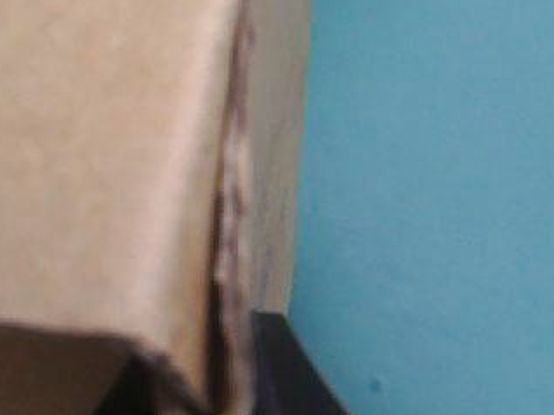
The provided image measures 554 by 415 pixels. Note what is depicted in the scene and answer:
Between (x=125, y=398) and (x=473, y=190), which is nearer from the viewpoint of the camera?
(x=125, y=398)

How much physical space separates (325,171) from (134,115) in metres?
0.25

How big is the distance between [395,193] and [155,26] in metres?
0.25

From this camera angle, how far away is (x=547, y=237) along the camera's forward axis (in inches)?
12.80

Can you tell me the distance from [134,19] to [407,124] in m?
0.26

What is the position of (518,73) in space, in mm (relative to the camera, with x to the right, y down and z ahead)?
(94, -52, 341)

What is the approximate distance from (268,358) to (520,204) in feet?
0.80

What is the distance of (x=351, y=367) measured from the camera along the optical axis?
1.042ft

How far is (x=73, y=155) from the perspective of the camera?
0.08 m

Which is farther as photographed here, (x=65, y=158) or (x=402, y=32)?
(x=402, y=32)

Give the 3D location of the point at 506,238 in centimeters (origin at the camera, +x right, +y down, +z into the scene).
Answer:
(8.4, 1.1, 32.6)

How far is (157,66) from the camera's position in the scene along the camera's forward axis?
0.290 feet

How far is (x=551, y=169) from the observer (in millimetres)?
331

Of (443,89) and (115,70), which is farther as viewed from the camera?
(443,89)

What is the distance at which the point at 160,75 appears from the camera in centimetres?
8.8

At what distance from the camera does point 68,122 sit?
84mm

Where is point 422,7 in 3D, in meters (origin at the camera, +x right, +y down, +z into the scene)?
(0.059, -0.082, 0.351)

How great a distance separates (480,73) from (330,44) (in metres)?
0.06

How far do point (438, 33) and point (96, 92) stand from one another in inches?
11.05

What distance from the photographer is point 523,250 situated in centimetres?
32.4

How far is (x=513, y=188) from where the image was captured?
0.33 meters
